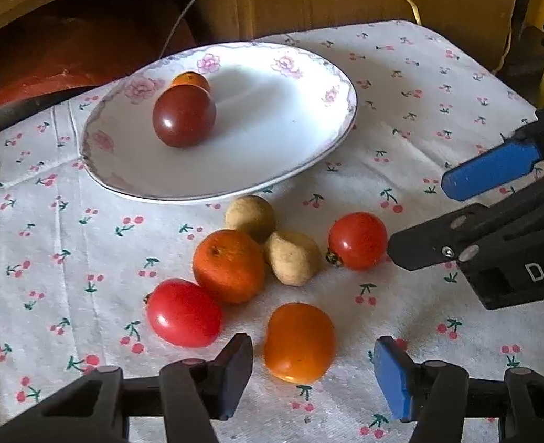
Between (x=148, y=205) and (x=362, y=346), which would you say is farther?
(x=148, y=205)

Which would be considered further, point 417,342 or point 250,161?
point 250,161

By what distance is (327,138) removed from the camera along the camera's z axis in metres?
0.231

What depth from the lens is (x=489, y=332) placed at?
161 millimetres

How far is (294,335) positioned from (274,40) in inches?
11.37

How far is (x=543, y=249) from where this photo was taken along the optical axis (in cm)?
7.9

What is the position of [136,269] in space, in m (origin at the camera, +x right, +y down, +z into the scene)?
(-0.074, 0.025, 0.203)

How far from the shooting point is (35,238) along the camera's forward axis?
0.725 feet

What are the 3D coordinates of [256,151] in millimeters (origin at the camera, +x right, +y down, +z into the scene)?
(-10, -45, 250)

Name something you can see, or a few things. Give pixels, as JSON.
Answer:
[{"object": "plate", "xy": [310, 140]}]

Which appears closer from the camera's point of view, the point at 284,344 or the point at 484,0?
the point at 284,344

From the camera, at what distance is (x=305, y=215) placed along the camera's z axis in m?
0.220

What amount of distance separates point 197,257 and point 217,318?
3.0 cm

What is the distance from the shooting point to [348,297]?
18.3 centimetres

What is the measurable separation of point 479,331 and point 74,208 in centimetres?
25.0

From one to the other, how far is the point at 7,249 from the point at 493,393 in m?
0.271

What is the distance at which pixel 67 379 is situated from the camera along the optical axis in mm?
159

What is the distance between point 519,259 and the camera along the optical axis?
0.282 feet
